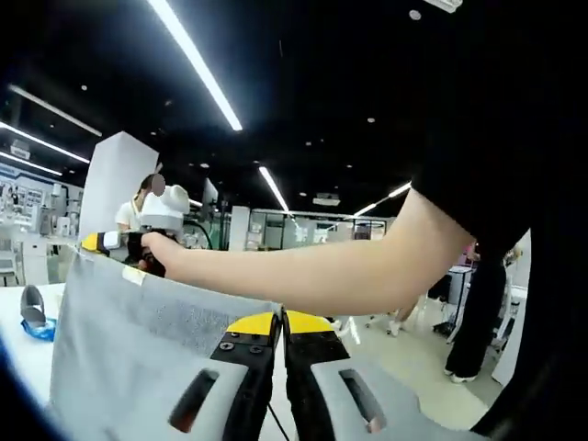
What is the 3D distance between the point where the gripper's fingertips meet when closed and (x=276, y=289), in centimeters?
7.7

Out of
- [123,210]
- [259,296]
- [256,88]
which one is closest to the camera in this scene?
[259,296]

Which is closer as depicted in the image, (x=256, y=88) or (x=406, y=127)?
(x=256, y=88)

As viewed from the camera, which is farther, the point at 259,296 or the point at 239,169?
the point at 239,169

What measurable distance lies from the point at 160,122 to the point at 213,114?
97.4 centimetres

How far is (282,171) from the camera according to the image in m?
4.11

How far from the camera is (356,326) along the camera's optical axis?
2.26 m

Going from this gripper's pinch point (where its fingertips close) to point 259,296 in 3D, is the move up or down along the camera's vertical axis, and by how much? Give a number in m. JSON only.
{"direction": "down", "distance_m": 0.028}

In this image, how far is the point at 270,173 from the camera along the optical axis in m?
4.20

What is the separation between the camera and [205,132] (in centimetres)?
281.3

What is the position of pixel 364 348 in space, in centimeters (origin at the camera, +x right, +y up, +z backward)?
(84.8, -135.7, -166.5)

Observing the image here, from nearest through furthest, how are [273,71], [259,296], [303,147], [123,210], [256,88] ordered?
1. [259,296]
2. [123,210]
3. [273,71]
4. [256,88]
5. [303,147]

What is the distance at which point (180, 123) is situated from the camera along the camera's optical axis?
2.49 metres

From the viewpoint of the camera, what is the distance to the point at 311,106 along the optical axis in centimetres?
223.8

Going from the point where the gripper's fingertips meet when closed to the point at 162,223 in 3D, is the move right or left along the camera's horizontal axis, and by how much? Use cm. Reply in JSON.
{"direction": "left", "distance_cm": 17.3}

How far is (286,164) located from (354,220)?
2.90m

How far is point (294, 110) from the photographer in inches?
93.01

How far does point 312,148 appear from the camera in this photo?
3.25 metres

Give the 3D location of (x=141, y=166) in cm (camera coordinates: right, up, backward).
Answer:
(-261.4, 102.1, -267.5)

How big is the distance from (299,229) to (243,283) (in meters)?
5.70

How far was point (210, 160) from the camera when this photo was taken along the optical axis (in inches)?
145.25

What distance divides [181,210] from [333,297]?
243 millimetres

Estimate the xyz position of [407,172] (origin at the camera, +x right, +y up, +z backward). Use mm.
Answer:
(2670, 1127, -3571)

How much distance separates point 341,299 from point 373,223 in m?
5.90

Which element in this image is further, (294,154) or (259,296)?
(294,154)

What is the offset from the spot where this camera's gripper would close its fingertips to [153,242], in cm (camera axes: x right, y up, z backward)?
(-16.8, 2.6, -8.4)

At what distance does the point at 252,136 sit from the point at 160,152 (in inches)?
79.11
